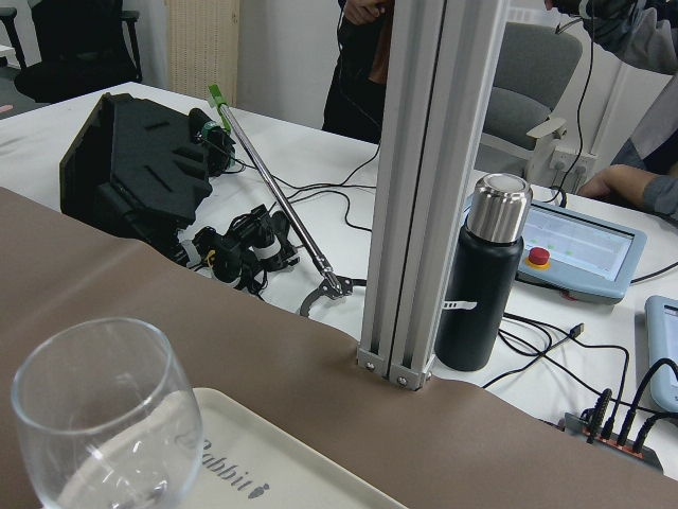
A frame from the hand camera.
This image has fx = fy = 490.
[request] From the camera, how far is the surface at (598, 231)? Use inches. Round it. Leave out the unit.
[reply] 33
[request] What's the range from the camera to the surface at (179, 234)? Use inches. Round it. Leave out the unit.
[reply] 32
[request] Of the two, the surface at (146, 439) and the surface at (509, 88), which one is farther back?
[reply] surface at (509, 88)
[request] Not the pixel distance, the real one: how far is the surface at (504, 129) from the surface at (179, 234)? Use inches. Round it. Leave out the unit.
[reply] 63
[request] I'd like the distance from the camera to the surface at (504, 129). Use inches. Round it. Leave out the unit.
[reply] 79
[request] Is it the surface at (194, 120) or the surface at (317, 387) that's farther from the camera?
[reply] surface at (194, 120)
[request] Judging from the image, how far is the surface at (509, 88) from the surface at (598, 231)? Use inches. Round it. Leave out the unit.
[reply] 53
